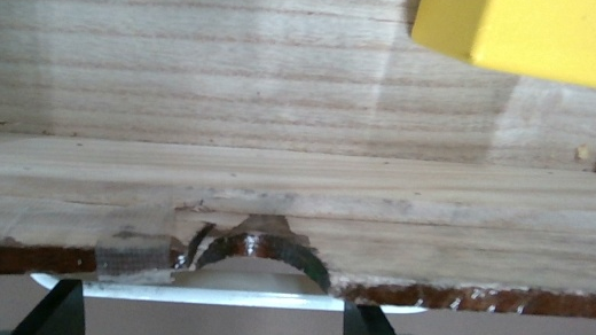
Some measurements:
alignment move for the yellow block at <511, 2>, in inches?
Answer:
3.2 right and 4.0 up
